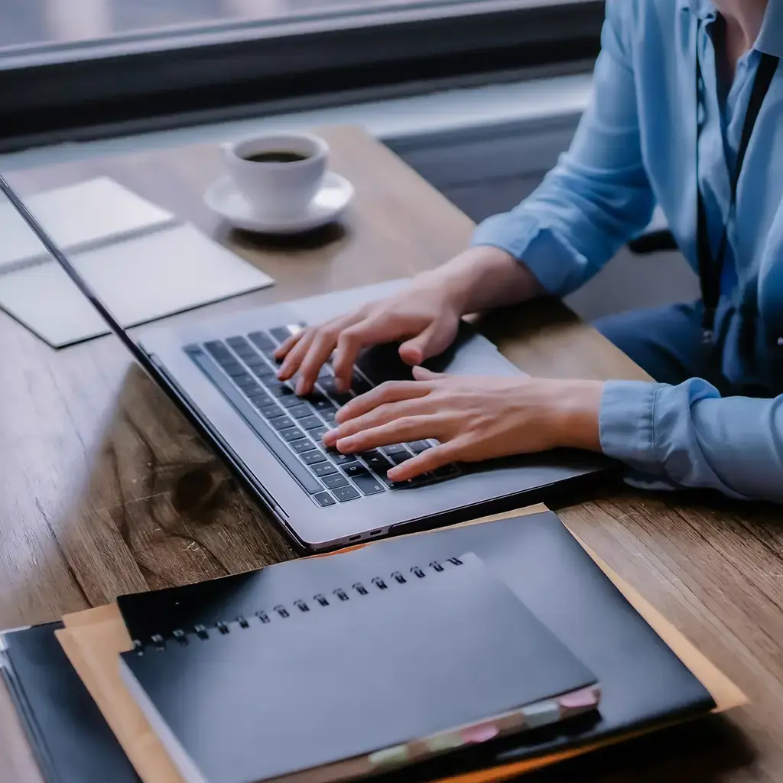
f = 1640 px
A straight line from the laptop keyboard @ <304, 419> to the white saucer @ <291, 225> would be 34 centimeters long.
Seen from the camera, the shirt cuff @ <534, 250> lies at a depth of 154 centimeters.
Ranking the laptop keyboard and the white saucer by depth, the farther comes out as the white saucer.
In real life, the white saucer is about 14 centimeters long.
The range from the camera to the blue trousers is 171 centimeters.
